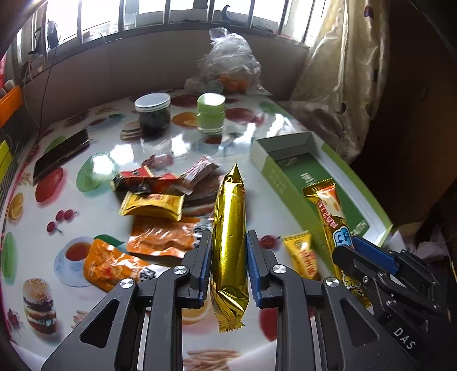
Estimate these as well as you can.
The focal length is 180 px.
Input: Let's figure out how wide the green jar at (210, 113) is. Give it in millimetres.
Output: 52 millimetres
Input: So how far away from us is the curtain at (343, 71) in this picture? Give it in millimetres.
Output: 420 millimetres
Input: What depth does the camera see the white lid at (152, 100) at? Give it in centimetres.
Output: 27.6 centimetres
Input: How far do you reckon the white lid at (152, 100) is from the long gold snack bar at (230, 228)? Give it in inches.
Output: 11.4 inches
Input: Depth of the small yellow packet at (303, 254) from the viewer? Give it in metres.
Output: 0.177 metres
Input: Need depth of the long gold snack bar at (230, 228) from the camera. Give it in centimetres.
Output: 11.4 centimetres
